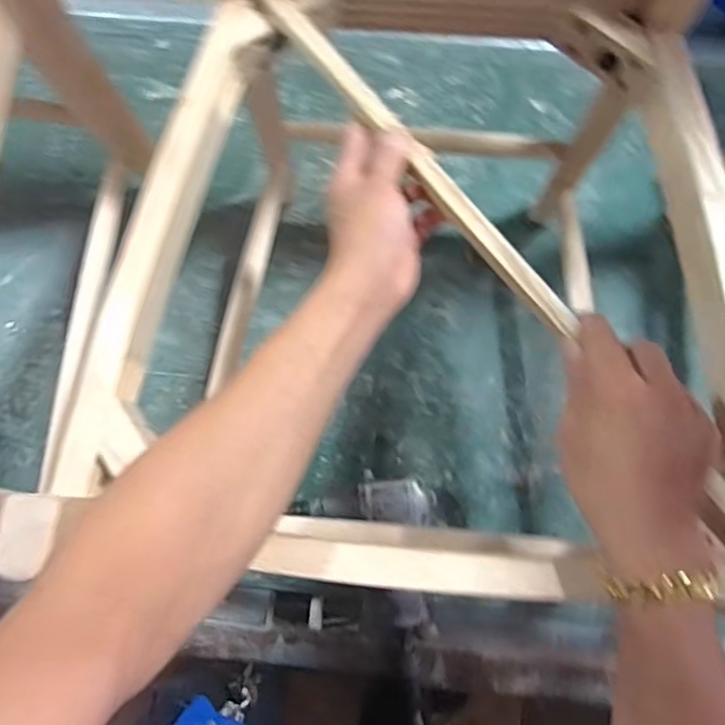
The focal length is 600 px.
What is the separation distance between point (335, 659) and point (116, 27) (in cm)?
98.2

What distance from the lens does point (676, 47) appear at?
428 millimetres

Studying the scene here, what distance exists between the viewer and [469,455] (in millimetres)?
781

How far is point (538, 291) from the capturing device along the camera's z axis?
0.38 meters

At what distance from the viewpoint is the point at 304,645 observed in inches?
29.05

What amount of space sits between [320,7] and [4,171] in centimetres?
59.0

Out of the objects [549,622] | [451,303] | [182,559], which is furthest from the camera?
[451,303]

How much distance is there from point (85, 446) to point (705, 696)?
357mm

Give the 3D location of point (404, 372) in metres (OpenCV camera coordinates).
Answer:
(0.055, 0.012, 0.807)

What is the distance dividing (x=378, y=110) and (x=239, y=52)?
0.12 metres

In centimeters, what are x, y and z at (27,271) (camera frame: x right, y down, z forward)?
(-47.1, -12.9, 84.2)

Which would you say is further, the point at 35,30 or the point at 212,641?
the point at 212,641

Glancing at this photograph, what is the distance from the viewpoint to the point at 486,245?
1.282 ft

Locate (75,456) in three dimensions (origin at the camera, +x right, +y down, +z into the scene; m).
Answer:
(-0.173, 0.056, 0.367)

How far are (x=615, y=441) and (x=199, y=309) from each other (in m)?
0.63

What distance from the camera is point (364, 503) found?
706mm

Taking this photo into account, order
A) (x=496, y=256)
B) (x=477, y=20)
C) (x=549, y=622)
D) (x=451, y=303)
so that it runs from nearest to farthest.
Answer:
(x=496, y=256)
(x=477, y=20)
(x=549, y=622)
(x=451, y=303)

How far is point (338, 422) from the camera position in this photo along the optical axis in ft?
2.61

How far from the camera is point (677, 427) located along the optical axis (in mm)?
322

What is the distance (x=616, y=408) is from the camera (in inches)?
12.71

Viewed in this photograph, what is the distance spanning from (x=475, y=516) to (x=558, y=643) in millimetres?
165

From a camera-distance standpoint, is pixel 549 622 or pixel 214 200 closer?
pixel 549 622

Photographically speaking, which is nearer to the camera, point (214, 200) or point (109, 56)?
point (214, 200)
